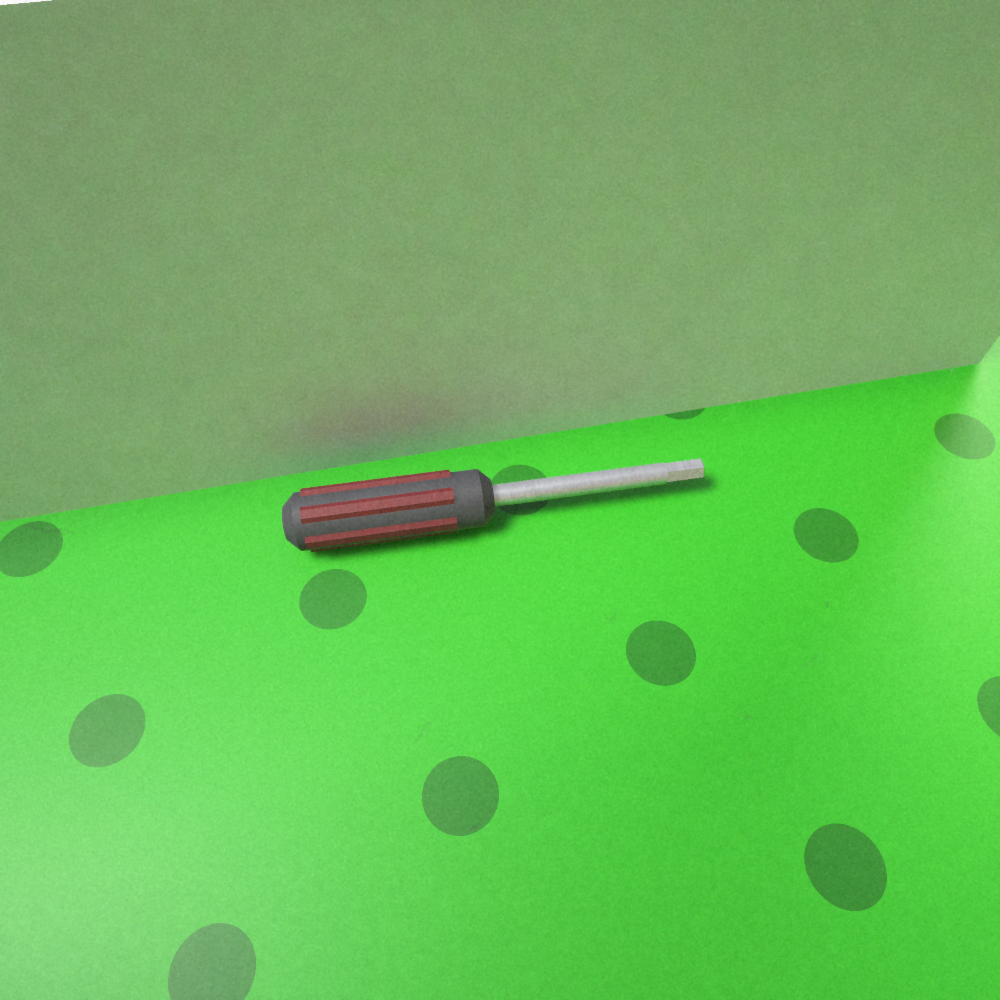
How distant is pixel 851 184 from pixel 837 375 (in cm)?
6.9

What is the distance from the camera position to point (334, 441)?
20.8 centimetres

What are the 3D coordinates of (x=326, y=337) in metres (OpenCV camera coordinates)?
(-0.039, -0.036, 0.178)

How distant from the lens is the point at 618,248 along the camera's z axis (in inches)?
6.85

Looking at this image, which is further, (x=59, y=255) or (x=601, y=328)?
(x=601, y=328)

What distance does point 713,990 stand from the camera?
15.0 centimetres

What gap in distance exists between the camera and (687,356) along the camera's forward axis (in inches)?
8.22

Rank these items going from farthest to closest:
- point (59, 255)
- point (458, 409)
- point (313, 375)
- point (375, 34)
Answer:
point (458, 409), point (313, 375), point (59, 255), point (375, 34)

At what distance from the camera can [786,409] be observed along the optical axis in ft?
0.752

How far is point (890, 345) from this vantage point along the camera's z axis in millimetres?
223

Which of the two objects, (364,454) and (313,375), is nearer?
(313,375)

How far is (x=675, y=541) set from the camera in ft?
0.671

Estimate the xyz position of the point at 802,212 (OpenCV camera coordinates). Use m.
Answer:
(0.067, -0.063, 0.176)

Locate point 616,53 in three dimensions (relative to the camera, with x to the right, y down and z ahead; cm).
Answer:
(2.0, -7.7, 13.8)

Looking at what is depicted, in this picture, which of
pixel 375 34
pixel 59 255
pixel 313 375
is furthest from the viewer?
pixel 313 375

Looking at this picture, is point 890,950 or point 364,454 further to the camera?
point 364,454

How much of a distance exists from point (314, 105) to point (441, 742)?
0.128m

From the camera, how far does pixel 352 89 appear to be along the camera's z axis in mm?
134

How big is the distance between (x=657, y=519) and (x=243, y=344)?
110 millimetres

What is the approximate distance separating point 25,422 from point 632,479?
143 millimetres

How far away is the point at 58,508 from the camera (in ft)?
0.680

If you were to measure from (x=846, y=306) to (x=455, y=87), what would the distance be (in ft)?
0.395
